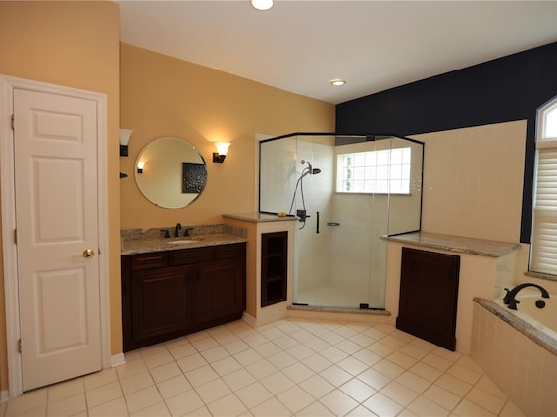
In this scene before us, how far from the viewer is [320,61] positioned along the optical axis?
10.2 feet

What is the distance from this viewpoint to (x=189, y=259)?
282cm

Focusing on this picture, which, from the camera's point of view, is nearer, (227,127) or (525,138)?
(525,138)

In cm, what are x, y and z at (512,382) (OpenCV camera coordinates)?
(164, 122, 198)

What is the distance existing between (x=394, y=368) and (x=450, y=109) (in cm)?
289

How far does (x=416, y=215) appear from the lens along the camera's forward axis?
359 centimetres

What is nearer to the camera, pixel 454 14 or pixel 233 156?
pixel 454 14

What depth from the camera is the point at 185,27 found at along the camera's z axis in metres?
2.56

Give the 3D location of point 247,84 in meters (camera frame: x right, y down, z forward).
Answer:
(-0.39, -1.59, 3.70)

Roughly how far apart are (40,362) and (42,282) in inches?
22.8

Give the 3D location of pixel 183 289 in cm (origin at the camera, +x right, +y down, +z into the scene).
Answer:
(-91, 78, 281)

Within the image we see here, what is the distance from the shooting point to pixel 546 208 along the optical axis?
2.68m

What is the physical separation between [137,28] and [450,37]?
2.81m

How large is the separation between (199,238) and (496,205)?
3.19 metres

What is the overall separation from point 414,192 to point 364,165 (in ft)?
2.34

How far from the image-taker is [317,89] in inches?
158

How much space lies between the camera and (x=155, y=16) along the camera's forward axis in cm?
240

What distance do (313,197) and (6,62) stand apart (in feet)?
9.58

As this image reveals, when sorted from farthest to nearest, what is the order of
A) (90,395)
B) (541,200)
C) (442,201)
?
(442,201) > (541,200) > (90,395)

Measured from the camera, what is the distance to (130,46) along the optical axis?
2.88 metres

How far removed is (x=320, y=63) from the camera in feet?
10.4

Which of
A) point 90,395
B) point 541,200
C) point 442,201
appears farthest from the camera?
point 442,201

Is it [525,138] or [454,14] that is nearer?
[454,14]
